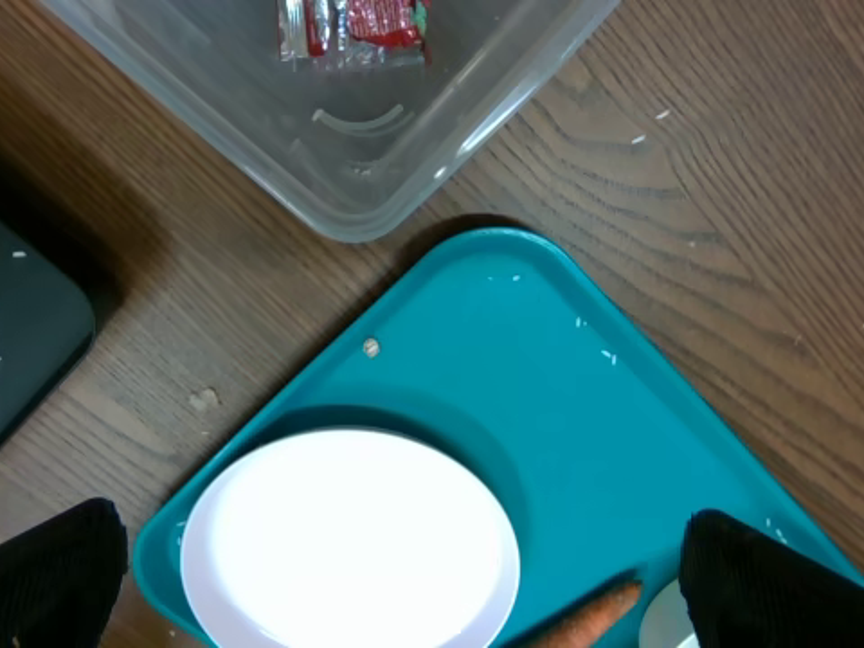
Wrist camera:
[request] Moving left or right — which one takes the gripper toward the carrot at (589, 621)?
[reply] right
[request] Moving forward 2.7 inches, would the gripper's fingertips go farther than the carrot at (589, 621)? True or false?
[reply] false
